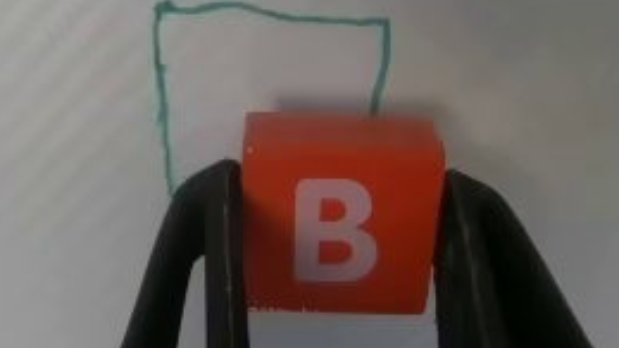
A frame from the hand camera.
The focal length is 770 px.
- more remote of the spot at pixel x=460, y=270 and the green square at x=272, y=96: green square at x=272, y=96
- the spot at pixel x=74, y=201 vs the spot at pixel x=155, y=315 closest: spot at pixel x=155, y=315
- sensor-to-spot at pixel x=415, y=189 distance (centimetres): 11.6
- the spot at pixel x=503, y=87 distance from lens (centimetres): 14.0
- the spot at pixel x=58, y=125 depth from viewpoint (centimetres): 13.8
